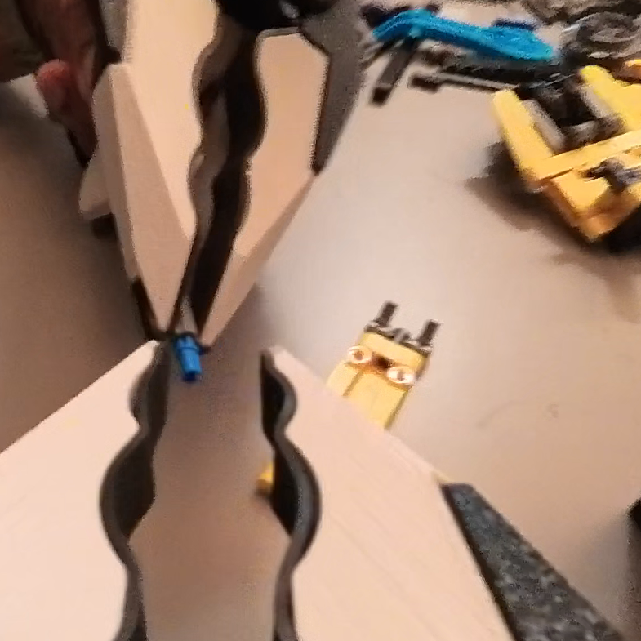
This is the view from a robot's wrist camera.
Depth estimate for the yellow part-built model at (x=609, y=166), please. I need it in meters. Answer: 0.287 meters
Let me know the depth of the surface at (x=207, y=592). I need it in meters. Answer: 0.175 meters
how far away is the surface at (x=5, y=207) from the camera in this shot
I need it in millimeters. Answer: 277 millimeters
